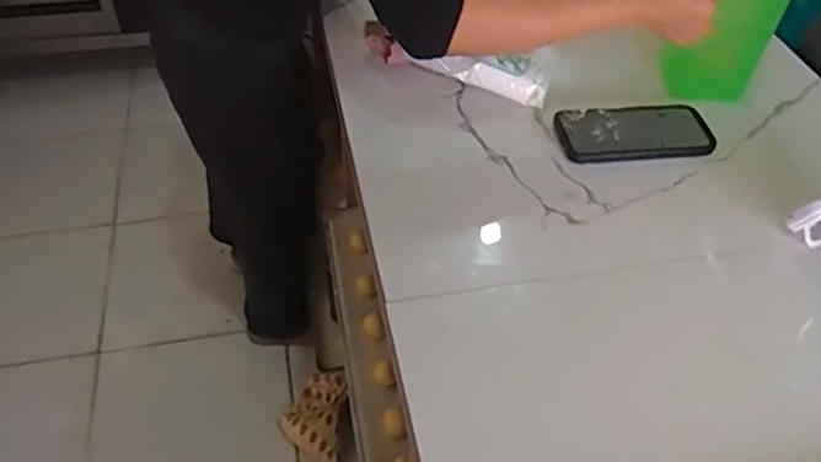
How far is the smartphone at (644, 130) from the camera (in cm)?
78.7
